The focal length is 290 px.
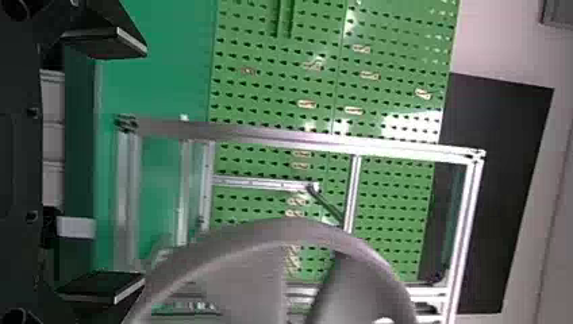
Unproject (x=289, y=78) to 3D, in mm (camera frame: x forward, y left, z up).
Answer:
(1147, -16, 335)

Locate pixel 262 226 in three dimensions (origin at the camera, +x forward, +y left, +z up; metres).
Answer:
(0.229, 0.018, -0.049)

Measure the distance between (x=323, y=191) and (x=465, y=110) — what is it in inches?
30.50

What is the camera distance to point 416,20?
120.1 centimetres

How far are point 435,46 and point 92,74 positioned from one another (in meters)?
1.330

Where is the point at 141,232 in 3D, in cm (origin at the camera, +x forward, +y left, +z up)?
(44.8, 22.3, -10.6)

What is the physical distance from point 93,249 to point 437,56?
4.516ft

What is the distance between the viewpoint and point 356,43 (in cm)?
117.2

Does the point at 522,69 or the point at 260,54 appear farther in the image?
the point at 522,69

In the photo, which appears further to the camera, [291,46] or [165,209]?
[291,46]

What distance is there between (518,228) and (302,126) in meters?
1.275

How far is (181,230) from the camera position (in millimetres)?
719

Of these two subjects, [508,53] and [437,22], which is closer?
[437,22]

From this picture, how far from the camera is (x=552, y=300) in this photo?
61.72 inches

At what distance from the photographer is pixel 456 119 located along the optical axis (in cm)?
133.9

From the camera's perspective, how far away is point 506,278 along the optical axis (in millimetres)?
1525

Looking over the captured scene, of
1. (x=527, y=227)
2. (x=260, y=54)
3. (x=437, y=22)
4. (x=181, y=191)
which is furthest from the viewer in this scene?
(x=527, y=227)

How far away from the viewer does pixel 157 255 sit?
44.3 cm

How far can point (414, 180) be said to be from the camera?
1285mm

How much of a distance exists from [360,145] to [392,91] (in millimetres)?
987

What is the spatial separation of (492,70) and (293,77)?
0.985 metres

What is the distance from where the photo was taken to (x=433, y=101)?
125.5cm

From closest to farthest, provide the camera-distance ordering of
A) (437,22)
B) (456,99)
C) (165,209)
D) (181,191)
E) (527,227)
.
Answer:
(165,209), (181,191), (437,22), (456,99), (527,227)
